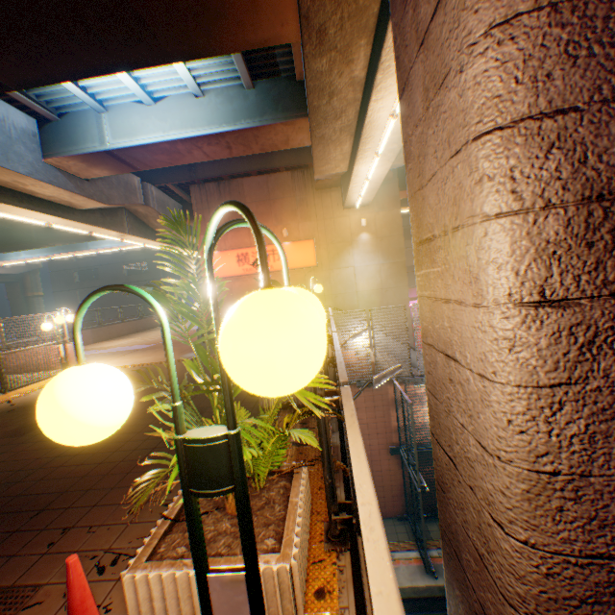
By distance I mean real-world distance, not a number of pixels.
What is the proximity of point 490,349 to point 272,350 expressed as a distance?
130 centimetres

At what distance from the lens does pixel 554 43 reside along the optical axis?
125 cm

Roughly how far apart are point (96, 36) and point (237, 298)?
1349cm

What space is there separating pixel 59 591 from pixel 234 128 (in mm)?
11805

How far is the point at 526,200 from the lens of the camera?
4.40 feet

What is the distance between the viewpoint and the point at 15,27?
5957mm

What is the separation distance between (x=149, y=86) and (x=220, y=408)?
12.3 metres

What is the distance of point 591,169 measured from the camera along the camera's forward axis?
127 centimetres

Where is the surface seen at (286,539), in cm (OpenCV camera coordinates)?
(-13, 146, 194)

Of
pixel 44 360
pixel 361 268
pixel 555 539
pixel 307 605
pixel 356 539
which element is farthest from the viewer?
pixel 361 268

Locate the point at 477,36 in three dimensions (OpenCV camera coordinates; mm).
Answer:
(756, -1206, 1371)

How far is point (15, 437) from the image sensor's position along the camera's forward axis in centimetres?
538

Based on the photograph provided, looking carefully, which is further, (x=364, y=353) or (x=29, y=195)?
(x=29, y=195)

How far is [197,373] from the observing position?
7.59ft

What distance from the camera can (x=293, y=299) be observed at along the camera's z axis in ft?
2.46

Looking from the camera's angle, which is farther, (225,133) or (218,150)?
(218,150)

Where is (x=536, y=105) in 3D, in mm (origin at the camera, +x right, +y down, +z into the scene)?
(962, -849, 1291)

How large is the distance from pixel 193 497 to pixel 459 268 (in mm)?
1660

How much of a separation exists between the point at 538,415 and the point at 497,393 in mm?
179

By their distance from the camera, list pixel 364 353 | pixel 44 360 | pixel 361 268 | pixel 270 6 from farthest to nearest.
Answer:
pixel 361 268, pixel 44 360, pixel 364 353, pixel 270 6

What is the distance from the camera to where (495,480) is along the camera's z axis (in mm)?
1604

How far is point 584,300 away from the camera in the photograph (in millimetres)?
1315
